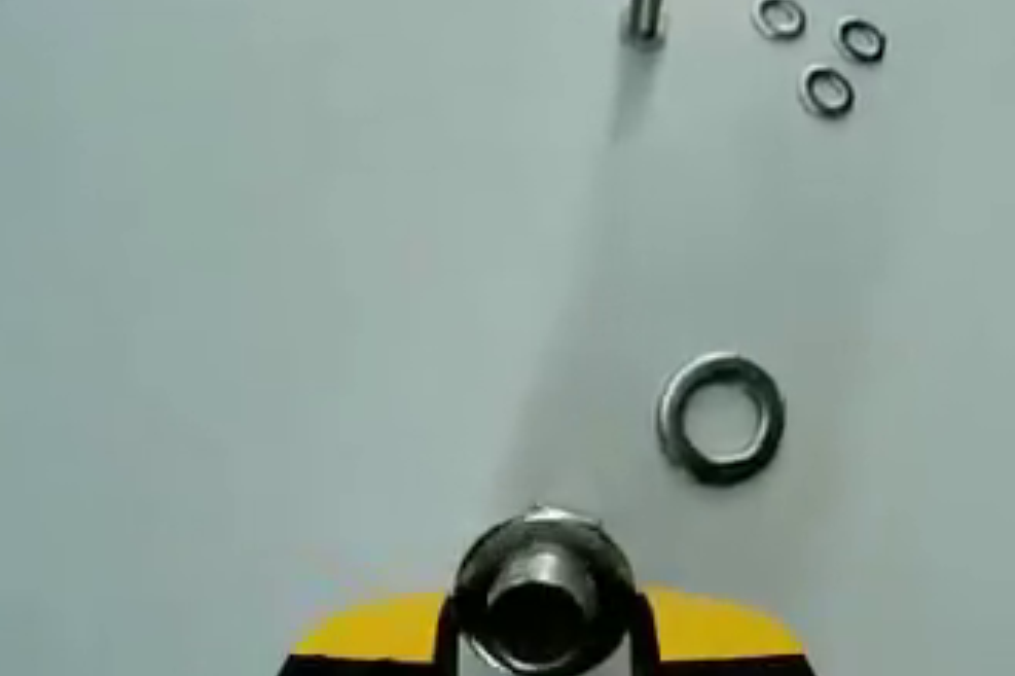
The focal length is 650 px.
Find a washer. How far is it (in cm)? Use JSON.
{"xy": [711, 371], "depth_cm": 17.4}
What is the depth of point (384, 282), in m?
0.187
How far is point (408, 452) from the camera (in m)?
0.176
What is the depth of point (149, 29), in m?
0.219
